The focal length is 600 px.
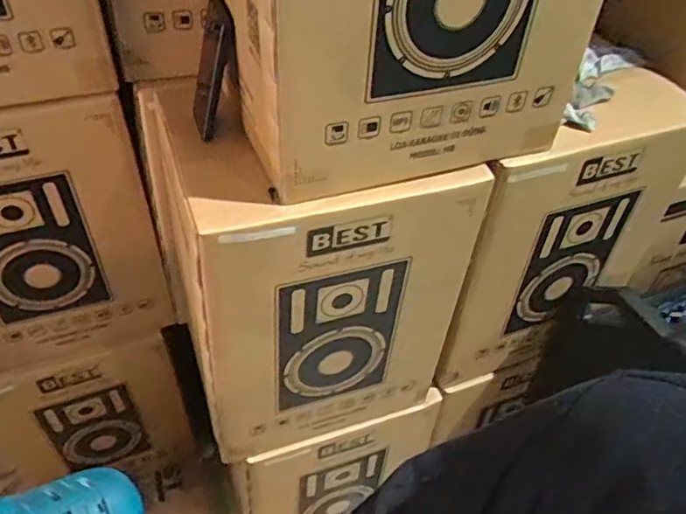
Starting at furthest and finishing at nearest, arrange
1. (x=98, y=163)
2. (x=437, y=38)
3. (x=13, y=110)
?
1. (x=98, y=163)
2. (x=13, y=110)
3. (x=437, y=38)

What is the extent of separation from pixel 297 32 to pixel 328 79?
2.16 inches

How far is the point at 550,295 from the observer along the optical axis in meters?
1.093

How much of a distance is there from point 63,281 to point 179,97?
0.455 m

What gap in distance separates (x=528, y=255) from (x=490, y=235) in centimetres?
10.9

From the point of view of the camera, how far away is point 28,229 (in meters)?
0.975

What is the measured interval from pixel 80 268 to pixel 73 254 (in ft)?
0.124

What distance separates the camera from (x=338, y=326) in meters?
0.888

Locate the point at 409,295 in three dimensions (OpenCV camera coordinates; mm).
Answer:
(102, 58, 918)

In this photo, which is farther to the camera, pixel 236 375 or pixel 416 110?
pixel 236 375

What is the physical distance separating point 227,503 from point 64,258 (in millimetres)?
813

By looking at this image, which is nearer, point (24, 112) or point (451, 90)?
point (451, 90)

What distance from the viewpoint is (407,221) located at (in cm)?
78.6

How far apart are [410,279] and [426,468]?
19.44 inches

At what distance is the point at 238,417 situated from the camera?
0.970 meters

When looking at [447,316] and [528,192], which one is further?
[447,316]

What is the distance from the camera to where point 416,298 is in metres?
0.934

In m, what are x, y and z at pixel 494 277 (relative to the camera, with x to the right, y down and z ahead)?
(0.254, 0.034, 1.013)

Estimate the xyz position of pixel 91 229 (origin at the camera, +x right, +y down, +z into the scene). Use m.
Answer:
(-0.427, -0.047, 1.027)

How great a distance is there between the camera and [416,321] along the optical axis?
3.221ft

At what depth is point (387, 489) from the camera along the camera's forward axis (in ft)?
1.346

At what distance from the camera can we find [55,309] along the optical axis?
3.708ft

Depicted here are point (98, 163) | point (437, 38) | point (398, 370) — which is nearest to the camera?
point (437, 38)
